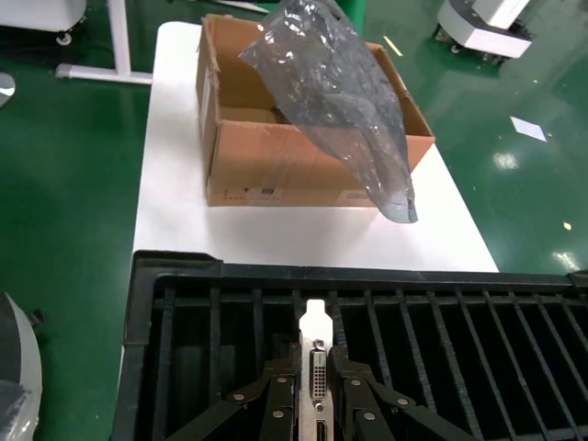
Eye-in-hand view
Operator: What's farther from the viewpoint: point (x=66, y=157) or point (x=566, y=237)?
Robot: point (x=566, y=237)
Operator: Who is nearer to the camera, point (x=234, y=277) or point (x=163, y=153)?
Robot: point (x=234, y=277)
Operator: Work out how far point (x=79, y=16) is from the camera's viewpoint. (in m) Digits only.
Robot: 1.64
